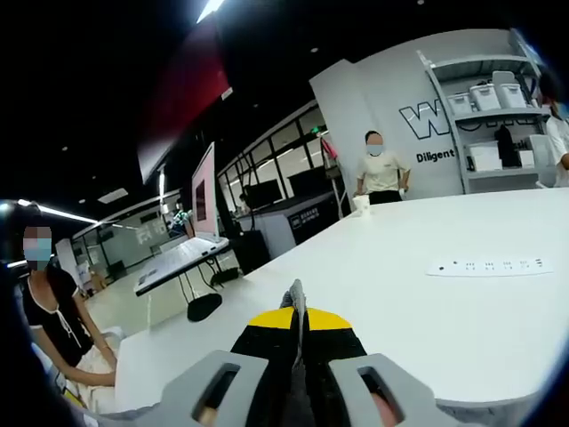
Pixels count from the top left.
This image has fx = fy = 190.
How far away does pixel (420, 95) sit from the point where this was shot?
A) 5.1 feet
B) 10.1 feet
A

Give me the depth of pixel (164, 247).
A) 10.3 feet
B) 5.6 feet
A

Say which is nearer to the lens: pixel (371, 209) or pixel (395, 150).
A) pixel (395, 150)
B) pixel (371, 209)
B

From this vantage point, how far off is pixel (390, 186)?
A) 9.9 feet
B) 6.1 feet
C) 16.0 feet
B

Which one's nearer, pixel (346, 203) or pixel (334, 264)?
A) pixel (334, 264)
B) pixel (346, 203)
A

